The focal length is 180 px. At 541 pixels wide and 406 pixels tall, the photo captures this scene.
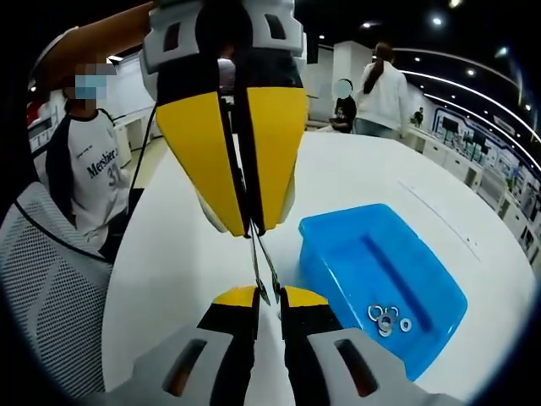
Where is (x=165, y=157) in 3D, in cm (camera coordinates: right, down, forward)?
(-31.3, -14.3, 44.2)

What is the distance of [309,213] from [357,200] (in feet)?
0.340

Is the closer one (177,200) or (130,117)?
(177,200)

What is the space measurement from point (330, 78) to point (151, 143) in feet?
15.228

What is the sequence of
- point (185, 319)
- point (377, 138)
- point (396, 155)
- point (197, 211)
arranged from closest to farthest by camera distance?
point (185, 319), point (197, 211), point (396, 155), point (377, 138)

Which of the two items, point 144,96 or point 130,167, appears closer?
point 130,167

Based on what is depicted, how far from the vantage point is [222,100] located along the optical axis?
47 millimetres

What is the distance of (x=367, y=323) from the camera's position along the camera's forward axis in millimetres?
121

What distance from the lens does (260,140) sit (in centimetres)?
5.2

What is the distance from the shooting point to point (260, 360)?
102 mm

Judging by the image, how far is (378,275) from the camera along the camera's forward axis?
0.542ft

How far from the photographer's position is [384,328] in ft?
0.367

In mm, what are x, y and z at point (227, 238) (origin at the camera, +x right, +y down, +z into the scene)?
(-54, 38, 211)

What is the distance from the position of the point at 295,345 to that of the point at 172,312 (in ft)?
0.436

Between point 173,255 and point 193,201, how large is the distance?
11.1 cm

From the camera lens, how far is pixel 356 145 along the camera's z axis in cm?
59.0

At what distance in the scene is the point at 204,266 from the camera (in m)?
0.175

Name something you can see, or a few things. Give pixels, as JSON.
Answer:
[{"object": "tweezers", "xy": [255, 266]}]
